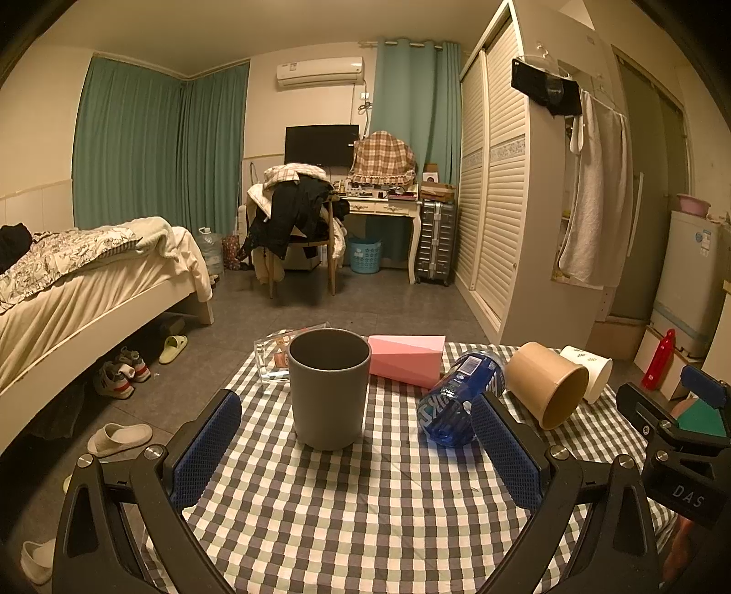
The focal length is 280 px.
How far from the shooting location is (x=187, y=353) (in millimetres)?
1235

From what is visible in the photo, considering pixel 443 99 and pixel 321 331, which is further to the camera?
pixel 443 99

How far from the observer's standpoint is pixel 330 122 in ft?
7.569

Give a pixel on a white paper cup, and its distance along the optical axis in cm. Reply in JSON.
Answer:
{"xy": [594, 370], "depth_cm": 27.1}

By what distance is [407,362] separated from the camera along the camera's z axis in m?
0.326

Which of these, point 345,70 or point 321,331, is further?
point 345,70

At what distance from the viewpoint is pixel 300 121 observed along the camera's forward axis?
234.3cm

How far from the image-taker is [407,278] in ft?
8.282

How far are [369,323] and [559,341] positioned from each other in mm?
1118

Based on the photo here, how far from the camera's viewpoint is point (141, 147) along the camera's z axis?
1967 mm

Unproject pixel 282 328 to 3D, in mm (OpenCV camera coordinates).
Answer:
(-419, 91, 1568)

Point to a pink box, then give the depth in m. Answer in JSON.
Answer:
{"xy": [406, 358], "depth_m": 0.326}

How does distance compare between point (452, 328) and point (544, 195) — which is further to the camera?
point (452, 328)

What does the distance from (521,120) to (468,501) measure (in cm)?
161.6

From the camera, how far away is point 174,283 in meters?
1.173

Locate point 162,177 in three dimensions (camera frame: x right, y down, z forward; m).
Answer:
(-2.275, -1.587, 2.451)

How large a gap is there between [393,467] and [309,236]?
4.823ft

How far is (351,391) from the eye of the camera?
21.8 cm

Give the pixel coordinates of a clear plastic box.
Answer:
[274,361]

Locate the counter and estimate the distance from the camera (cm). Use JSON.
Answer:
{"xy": [365, 511], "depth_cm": 18.5}

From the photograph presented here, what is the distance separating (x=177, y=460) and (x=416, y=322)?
1.711 m
